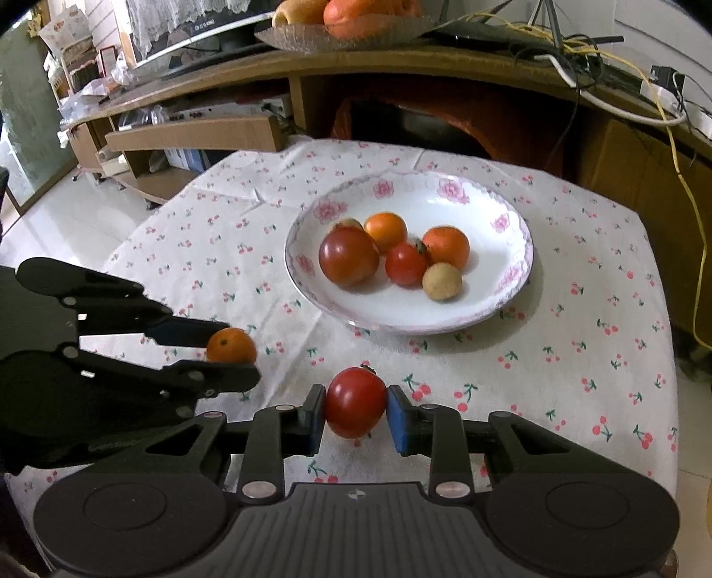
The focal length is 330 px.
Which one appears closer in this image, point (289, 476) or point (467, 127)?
point (289, 476)

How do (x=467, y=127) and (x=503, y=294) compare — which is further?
(x=467, y=127)

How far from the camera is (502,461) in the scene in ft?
0.23

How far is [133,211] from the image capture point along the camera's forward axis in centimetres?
102.2

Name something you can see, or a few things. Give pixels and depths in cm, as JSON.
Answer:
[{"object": "tomato", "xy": [355, 403], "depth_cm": 13.4}]

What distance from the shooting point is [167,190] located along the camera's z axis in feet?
2.31

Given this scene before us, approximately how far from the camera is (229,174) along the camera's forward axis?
1.307ft

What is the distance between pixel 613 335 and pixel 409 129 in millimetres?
412

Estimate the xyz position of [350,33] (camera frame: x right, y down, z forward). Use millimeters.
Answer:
(-10, -321, 278)

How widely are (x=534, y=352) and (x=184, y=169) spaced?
0.92 m

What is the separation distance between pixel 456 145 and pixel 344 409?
1.388 feet

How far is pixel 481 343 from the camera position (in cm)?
20.7

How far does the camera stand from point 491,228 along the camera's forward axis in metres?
0.25

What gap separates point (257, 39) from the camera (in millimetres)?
608

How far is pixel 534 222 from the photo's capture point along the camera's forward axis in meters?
0.28

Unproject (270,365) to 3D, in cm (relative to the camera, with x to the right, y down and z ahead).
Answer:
(-6.0, 3.6, 21.6)

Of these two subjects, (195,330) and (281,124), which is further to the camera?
(281,124)

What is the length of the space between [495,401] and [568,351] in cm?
6.7
